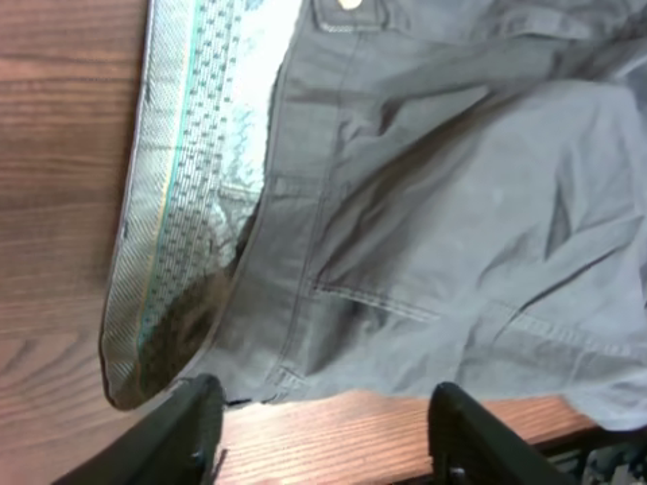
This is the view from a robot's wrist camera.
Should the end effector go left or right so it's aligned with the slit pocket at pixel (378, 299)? That's right.
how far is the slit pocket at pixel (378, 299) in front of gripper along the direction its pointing About 148 mm, forward only.
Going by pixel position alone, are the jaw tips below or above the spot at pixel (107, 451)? In the image, the jaw tips are above the spot at pixel (107, 451).
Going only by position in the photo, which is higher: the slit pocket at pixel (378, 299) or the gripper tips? In the photo, the slit pocket at pixel (378, 299) appears higher than the gripper tips.
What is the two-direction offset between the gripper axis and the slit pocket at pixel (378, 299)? Move the gripper 29 mm to the right and 72 mm down.
